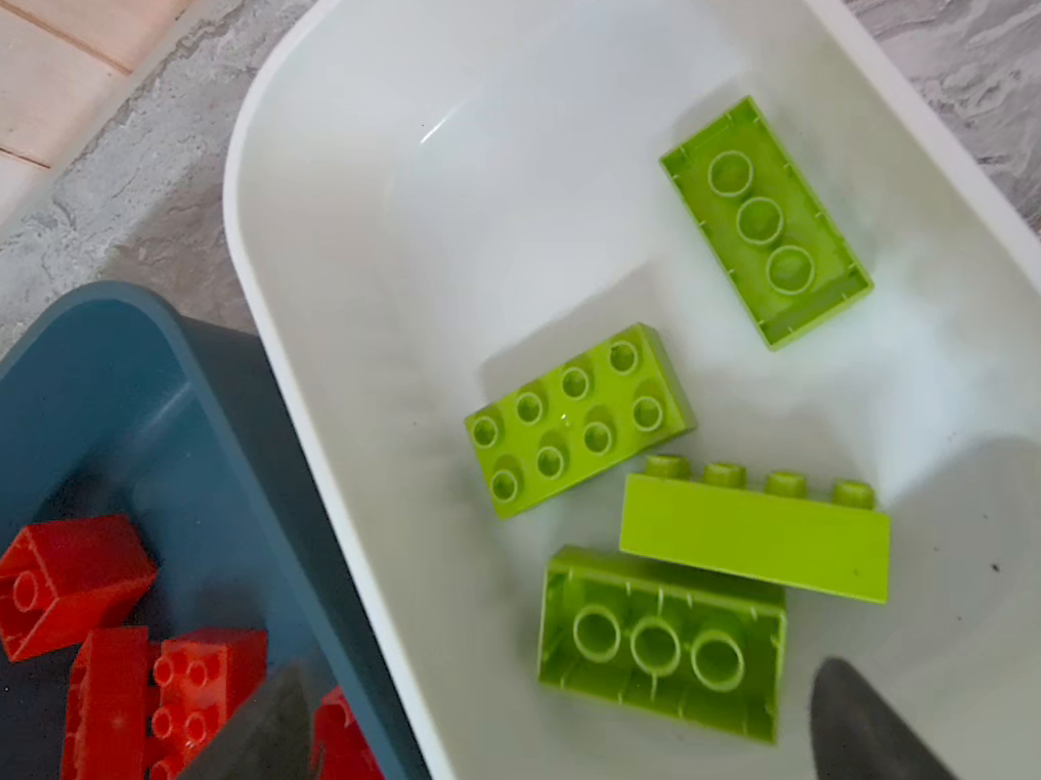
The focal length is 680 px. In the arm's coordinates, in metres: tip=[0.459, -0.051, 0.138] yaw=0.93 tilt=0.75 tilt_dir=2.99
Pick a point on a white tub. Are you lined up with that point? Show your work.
White tub: at (459, 224)
Spot straight below the gripper: (687, 582)
Offset right in the image ≈ -0.084 m
Offset up in the image ≈ 0.104 m
Image right, in the arm's axes = (cos(yaw), sin(yaw)) = (cos(0.93), sin(0.93)) = (0.598, 0.802)
Image up, in the arm's axes = (-sin(yaw), cos(yaw)) = (-0.802, 0.598)
Move = offset right · image right + offset up · image up = -0.084 · (0.598, 0.802) + 0.104 · (-0.802, 0.598) = (-0.134, -0.005) m
New position = tip + move = (0.459, -0.051) + (-0.134, -0.005) = (0.325, -0.056) m
Distance to move = √((-0.134)² + (-0.005)²) = 0.134 m
Lined up (within 0.02 m)? 0.134 ≥ 0.02, so no
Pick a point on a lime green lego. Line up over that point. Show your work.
Lime green lego: at (663, 638)
Spot straight below the gripper: (687, 582)
Offset right in the image ≈ -0.007 m
Offset up in the image ≈ -0.014 m
Image right, in the arm's axes = (cos(yaw), sin(yaw)) = (cos(0.93), sin(0.93)) = (0.598, 0.802)
Image up, in the arm's axes = (-sin(yaw), cos(yaw)) = (-0.802, 0.598)
Move = offset right · image right + offset up · image up = -0.007 · (0.598, 0.802) + (-0.014) · (-0.802, 0.598) = (0.007, -0.014) m
New position = tip + move = (0.459, -0.051) + (0.007, -0.014) = (0.466, -0.065) m
Distance to move = √(0.007² + (-0.014)²) = 0.016 m
Lined up already (within 0.02 m)? 0.016 < 0.02, so yes
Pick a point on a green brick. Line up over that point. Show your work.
Green brick: at (602, 407)
Spot straight below the gripper: (687, 582)
Offset right in the image ≈ -0.026 m
Offset up in the image ≈ 0.042 m
Image right, in the arm's axes = (cos(yaw), sin(yaw)) = (cos(0.93), sin(0.93)) = (0.598, 0.802)
Image up, in the arm's axes = (-sin(yaw), cos(yaw)) = (-0.802, 0.598)
Move = offset right · image right + offset up · image up = -0.026 · (0.598, 0.802) + 0.042 · (-0.802, 0.598) = (-0.049, 0.004) m
New position = tip + move = (0.459, -0.051) + (-0.049, 0.004) = (0.410, -0.047) m
Distance to move = √((-0.049)² + 0.004²) = 0.049 m
Lined up already (within 0.02 m)? 0.049 ≥ 0.02, so no
